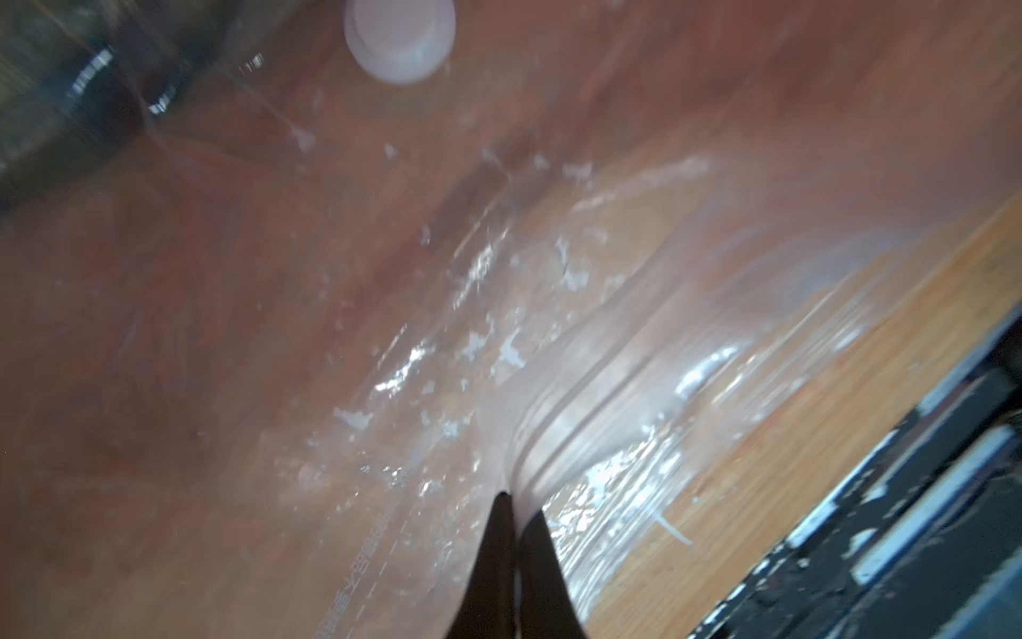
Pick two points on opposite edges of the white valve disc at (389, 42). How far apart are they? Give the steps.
Real size ≈ 5.4 cm
Endpoints: (346, 42), (453, 42)
Size in the image = 453 − 346 = 107 px
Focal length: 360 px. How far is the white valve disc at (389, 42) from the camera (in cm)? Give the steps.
Depth = focal length × real size / size in the image = 360 × 5.4 / 107 = 18.2 cm
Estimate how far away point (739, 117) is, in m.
0.198
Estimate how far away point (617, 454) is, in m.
0.205
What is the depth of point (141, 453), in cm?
18.9
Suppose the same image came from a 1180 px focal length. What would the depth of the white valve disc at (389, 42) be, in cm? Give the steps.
Depth = focal length × real size / size in the image = 1180 × 5.4 / 107 = 59.6 cm
